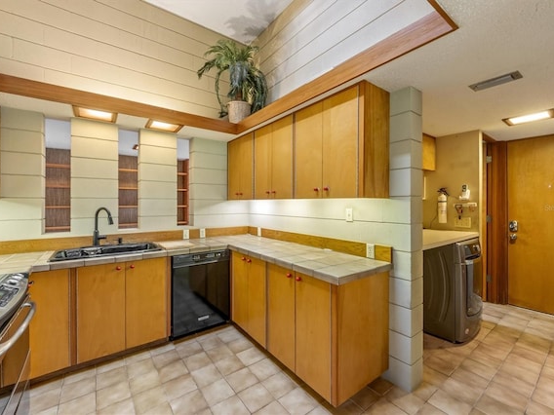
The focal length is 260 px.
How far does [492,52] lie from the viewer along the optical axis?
1.49 m

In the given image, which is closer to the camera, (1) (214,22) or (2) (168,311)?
(2) (168,311)

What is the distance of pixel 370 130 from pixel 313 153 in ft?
1.57

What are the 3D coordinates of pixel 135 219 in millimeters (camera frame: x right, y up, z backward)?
(-3002, -258, -5325)

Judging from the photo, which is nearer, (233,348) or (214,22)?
(233,348)

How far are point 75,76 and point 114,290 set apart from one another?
2.05m

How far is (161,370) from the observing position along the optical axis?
2.04 m

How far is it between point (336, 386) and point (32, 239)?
272 centimetres

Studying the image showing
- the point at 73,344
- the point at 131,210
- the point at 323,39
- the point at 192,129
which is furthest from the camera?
the point at 131,210

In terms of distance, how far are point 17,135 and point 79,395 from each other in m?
2.14

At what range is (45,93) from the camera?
192 cm

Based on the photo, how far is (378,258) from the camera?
2.01 m

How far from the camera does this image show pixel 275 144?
255 cm

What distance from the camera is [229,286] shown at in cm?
275

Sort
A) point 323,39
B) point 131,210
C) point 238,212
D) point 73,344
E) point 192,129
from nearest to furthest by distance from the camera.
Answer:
point 73,344 < point 323,39 < point 192,129 < point 238,212 < point 131,210

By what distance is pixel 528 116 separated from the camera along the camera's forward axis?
2551 mm

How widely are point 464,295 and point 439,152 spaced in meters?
1.80

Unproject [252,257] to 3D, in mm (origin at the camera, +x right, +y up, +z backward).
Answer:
(-239, -472, -2414)

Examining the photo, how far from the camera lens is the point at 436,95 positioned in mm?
2067

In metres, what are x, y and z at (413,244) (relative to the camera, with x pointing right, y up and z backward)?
(0.96, -0.26, -1.86)

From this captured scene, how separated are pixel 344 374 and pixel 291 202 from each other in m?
1.70

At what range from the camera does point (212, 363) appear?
2.14 metres

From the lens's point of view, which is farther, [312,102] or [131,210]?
[131,210]
